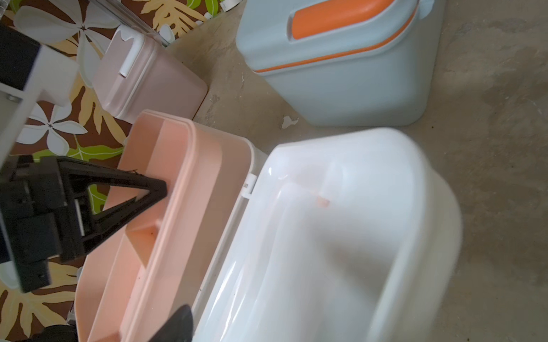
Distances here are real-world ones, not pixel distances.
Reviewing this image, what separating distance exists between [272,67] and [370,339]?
0.21 metres

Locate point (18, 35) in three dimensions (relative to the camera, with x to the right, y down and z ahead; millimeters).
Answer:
(-153, -75, 148)

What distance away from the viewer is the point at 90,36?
704mm

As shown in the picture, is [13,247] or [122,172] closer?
[13,247]

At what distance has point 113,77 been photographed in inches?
18.10

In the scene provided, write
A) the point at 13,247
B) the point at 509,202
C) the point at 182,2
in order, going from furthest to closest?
1. the point at 182,2
2. the point at 509,202
3. the point at 13,247

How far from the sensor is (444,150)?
9.39 inches

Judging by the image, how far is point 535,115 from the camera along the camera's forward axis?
206mm

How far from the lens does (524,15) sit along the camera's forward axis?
23.5 centimetres

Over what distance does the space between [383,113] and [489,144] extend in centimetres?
9.6

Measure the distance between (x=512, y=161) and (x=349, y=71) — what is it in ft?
0.53

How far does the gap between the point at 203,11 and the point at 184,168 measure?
2.245 ft

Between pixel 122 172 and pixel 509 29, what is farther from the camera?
pixel 509 29

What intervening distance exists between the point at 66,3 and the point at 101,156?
38.4cm

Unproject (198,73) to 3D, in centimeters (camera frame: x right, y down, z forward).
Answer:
(-18.9, -22.5, 60.9)

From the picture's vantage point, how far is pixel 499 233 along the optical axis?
0.641 feet

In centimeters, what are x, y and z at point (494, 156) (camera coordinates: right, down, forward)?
(19.9, -1.2, 21.3)

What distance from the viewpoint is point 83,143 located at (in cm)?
68.1

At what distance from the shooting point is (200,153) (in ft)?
0.59

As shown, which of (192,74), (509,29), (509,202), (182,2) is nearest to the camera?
(509,202)

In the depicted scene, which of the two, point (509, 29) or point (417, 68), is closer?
point (417, 68)

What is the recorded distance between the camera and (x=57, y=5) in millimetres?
647

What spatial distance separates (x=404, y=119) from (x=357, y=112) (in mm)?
49
